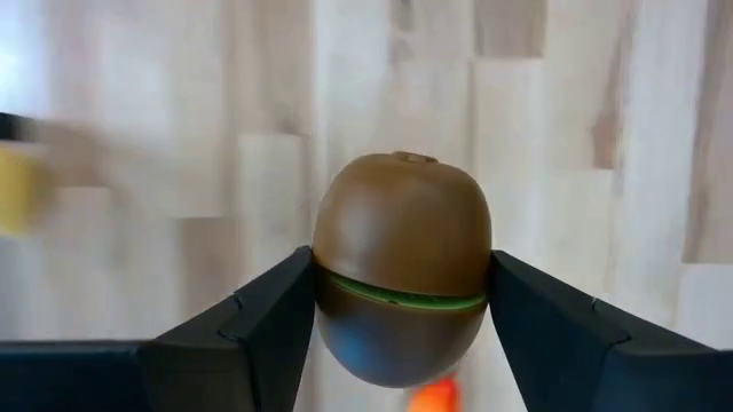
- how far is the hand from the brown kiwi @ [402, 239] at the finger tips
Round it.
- 0.02 m
